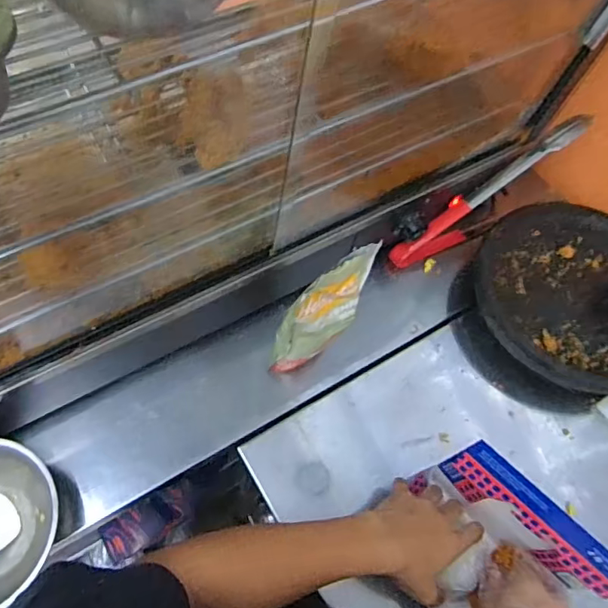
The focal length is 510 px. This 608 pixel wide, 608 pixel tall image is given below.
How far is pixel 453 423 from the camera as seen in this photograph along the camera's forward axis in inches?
27.46

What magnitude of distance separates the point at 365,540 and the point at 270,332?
0.302 m

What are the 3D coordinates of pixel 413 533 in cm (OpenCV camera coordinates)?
(10.5, 22.8, 52.7)

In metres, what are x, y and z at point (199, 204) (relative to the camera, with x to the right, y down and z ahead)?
(-0.123, -0.116, 0.576)

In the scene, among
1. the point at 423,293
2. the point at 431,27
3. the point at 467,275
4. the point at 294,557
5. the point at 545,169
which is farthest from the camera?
the point at 423,293

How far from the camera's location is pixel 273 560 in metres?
0.453

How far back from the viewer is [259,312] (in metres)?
0.713

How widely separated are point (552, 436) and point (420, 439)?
184 millimetres

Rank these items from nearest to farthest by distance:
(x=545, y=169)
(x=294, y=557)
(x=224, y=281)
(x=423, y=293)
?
(x=294, y=557)
(x=224, y=281)
(x=545, y=169)
(x=423, y=293)

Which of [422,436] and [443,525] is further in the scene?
[422,436]

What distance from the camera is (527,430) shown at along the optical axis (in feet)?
2.331

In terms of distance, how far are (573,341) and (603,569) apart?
0.996ft

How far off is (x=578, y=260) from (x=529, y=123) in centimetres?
21.1

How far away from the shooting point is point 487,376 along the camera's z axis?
2.506 feet

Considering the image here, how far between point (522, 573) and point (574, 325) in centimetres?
33.6

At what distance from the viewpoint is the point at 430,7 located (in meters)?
0.690

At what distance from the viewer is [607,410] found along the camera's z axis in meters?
0.727

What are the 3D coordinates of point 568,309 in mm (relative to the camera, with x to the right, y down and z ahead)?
(360, 6, 748)

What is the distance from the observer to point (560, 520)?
511 mm

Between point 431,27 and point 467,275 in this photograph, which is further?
point 467,275

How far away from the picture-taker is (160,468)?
65.4 cm

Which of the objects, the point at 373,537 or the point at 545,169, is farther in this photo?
the point at 545,169

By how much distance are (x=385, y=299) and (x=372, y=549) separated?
2.325 feet
